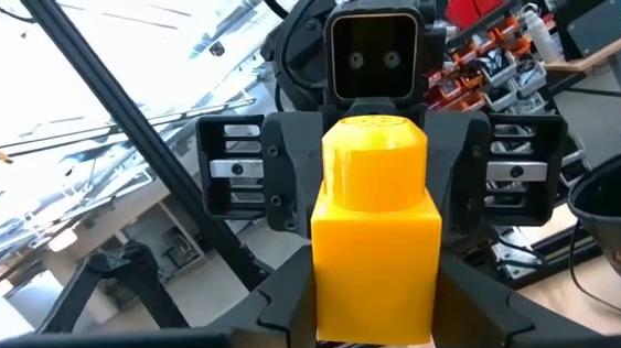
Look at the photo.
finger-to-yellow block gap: 28 mm.
